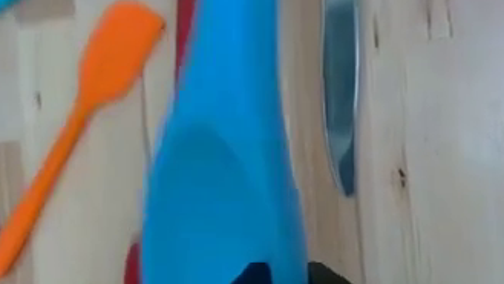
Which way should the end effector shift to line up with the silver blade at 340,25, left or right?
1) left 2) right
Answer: 2
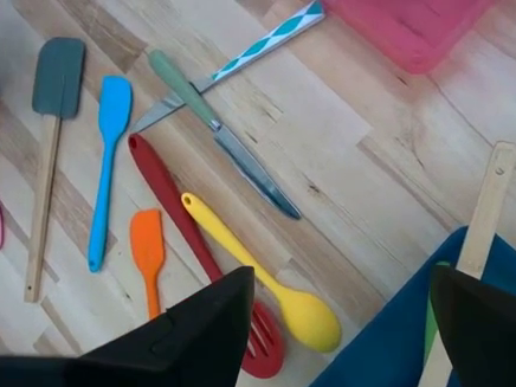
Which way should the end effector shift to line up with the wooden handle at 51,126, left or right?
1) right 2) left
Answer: 2
